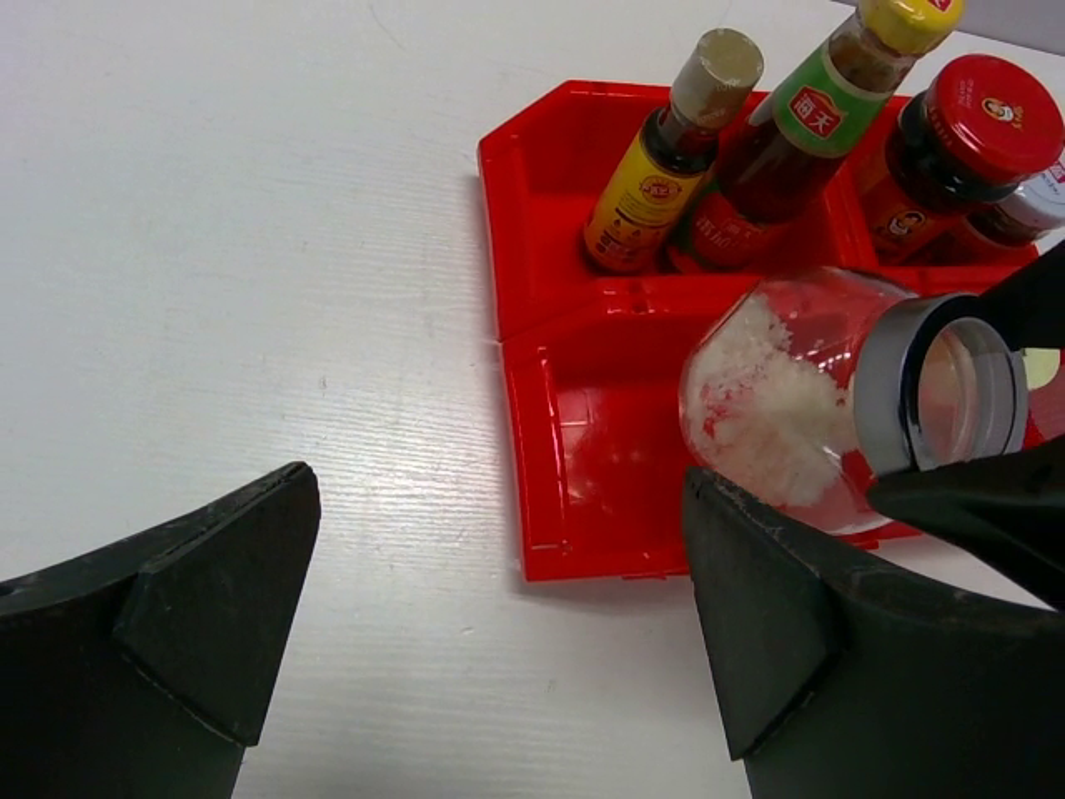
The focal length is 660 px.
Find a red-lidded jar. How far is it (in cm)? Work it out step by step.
Location: (985, 129)
Edges: (910, 102), (986, 205)
Apparent span = sqrt((986 - 910)^2 + (205 - 102)^2) = 128 px
Physical span: about 6.0 cm
Depth = focal length * physical span / apparent span = 660 * 6.0 / 128 = 30.9 cm
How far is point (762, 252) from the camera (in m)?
0.343
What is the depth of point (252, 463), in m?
0.316
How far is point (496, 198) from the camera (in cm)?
34.5
